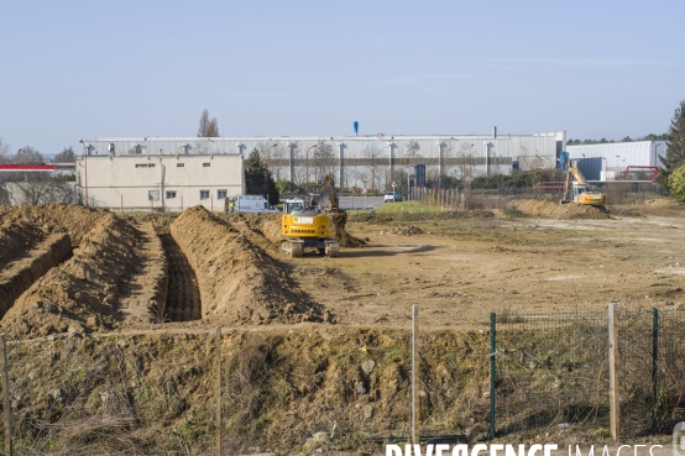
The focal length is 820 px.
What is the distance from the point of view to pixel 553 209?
185 feet

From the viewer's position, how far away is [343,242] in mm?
35122

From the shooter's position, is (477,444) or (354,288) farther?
(354,288)

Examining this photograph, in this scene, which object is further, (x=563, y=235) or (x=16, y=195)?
(x=16, y=195)

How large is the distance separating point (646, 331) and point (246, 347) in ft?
18.1

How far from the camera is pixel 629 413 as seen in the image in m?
10.5

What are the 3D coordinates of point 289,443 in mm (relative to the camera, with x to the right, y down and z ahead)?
(-663, 2714, 10293)

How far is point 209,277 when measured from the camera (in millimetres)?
24459

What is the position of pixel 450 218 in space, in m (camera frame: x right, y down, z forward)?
(7.02, -0.64, 53.19)

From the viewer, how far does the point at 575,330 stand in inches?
457

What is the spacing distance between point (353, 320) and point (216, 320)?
3.12 m

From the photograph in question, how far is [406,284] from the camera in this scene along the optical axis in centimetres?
2356

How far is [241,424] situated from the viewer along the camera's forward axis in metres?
10.5

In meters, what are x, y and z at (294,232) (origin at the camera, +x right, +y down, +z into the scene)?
(-1.82, 0.19, 31.21)

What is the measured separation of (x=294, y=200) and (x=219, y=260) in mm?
7366

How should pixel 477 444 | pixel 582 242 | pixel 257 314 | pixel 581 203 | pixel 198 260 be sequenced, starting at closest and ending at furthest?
pixel 477 444
pixel 257 314
pixel 198 260
pixel 582 242
pixel 581 203

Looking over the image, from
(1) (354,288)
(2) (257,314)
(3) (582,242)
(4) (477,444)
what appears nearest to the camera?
(4) (477,444)

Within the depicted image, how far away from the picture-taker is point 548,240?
39.1 meters

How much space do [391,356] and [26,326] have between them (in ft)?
20.8

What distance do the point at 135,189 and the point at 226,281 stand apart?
130 ft

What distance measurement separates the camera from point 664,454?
971cm

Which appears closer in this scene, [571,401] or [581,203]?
[571,401]

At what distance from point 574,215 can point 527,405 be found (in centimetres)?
4453
